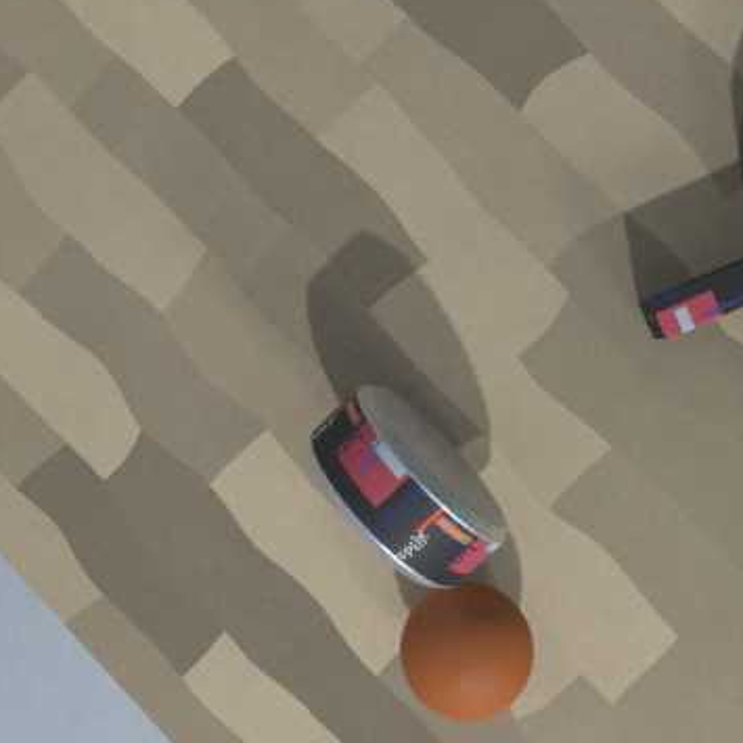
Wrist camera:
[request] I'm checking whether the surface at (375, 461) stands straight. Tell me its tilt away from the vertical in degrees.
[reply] 69°.
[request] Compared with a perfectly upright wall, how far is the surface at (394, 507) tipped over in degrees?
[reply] 88°.
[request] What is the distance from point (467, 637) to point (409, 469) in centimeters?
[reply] 8 cm.
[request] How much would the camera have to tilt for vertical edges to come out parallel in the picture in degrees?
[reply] 78°.
